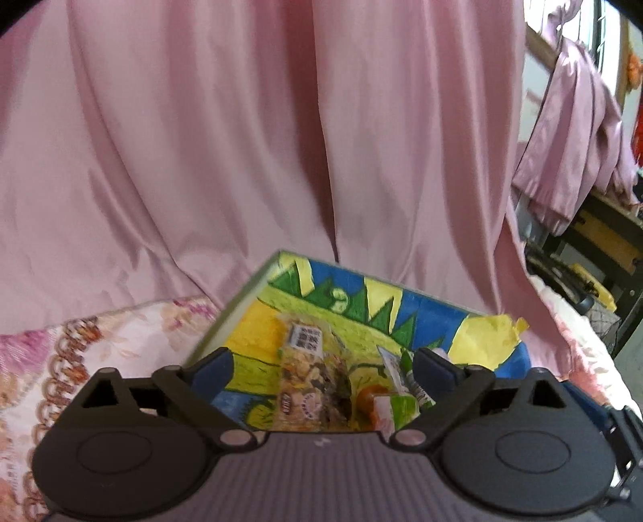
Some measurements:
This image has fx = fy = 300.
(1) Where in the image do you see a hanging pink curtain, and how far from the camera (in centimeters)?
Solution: (241,141), 32.4 centimetres
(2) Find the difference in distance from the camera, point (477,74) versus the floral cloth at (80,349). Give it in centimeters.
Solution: 5.6
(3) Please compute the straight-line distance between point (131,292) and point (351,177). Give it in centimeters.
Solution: 30.1
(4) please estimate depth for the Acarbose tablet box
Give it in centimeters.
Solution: No Acarbose tablet box in this image
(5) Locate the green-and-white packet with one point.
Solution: (406,386)
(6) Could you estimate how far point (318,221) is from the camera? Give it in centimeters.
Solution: 42.6
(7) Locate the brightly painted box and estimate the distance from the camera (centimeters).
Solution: (362,297), 38.8 centimetres
